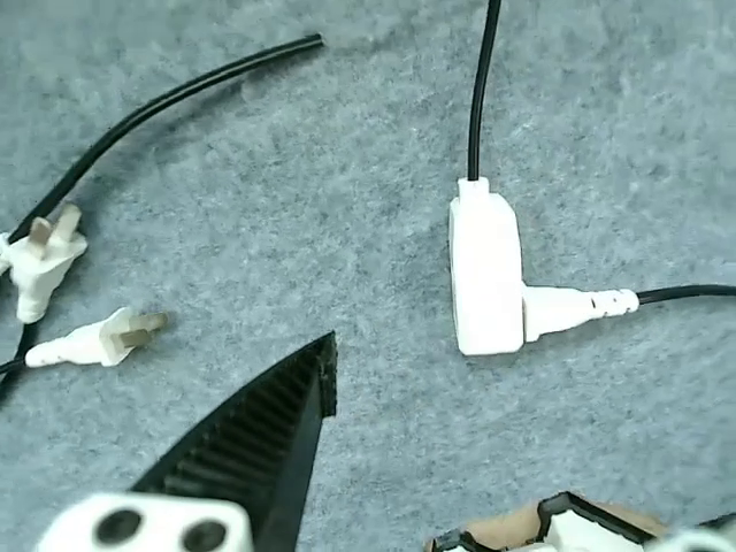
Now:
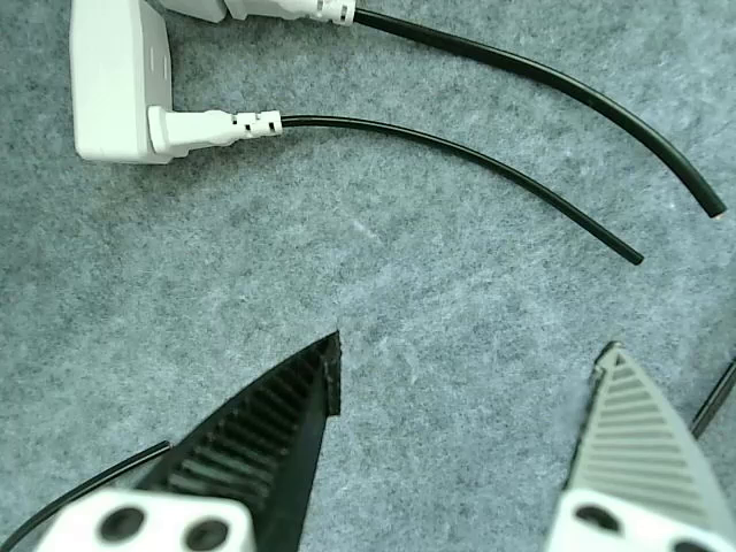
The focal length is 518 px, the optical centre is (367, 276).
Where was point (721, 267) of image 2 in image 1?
out of view
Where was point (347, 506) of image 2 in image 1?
[524, 150]
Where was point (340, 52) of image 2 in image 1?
out of view
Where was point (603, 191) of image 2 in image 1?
out of view
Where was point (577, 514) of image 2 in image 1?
on the gripper
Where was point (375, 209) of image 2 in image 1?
out of view
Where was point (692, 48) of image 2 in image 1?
out of view
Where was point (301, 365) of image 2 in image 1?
on the gripper
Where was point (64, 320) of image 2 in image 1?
out of view
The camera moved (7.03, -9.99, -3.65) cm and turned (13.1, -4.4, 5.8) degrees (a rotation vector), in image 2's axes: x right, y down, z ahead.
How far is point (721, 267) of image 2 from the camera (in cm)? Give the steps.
In image 1: out of view, so can't triangulate
Depth by eye ~ 18.1 cm
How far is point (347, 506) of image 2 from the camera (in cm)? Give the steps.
In image 1: (524, 150)
Lens distortion: small
Corrected for the turn = (524, 150) rotated by (-13.1, 4.4, -5.8) degrees = (555, 252)
Shift in y = 252 - 506 = -254 px
Pixels from centre = 252 - 276 = -24 px
Depth = (focal length * move down - pixels from centre * move ahead) / shift = (518 * (-9.99) - (-24) * (-3.65)) / (-254) = (-5174.82 - 87.6) / (-254) = -5262.42 / (-254) = 20.7 cm
